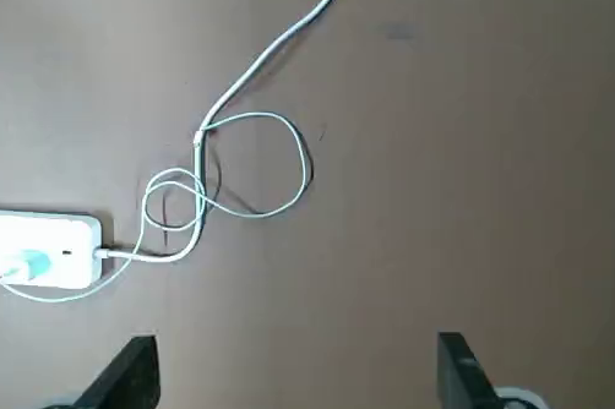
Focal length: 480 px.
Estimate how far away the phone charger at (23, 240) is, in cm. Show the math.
Real span ~ 8.8 cm
Opposite edges: (21, 284), (25, 212)
Span in pixels = sqrt((25 - 21)**2 + (284 - 212)**2) = 72 px
Distance = focal length * real span / span in pixels = 480 * 8.8 / 72 = 58.7 cm
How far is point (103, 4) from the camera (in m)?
0.572
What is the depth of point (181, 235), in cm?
60.8
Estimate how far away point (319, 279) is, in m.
0.614
